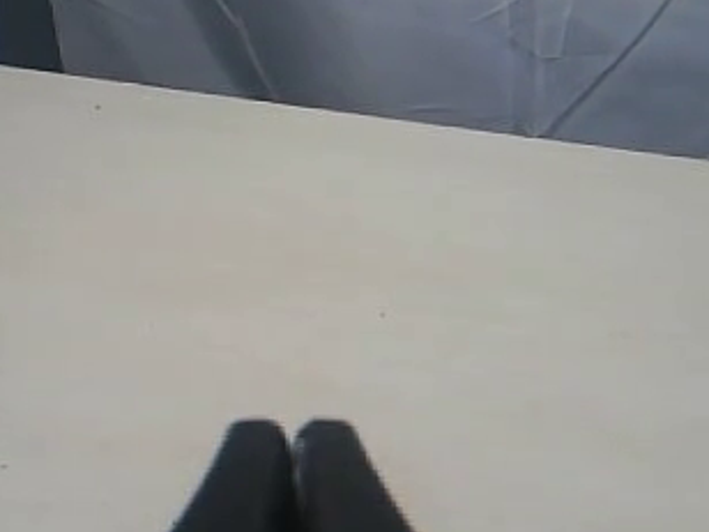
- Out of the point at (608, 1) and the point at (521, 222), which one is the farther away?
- Out of the point at (608, 1) and the point at (521, 222), the one further from the camera is the point at (608, 1).
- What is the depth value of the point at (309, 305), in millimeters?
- The point at (309, 305) appears at a camera distance of 508 mm.
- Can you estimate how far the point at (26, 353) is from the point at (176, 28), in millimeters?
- The distance of the point at (176, 28) from the point at (26, 353) is about 543 mm.
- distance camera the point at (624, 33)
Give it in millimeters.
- The distance from the camera to the point at (624, 33) is 818 mm.
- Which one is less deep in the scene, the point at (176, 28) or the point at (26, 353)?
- The point at (176, 28) and the point at (26, 353) differ in depth, and the closer of them is the point at (26, 353).
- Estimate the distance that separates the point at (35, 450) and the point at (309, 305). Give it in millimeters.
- Measured point to point, the point at (35, 450) and the point at (309, 305) are 147 mm apart.
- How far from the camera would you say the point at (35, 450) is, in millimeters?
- By my estimate, the point at (35, 450) is 405 mm from the camera.
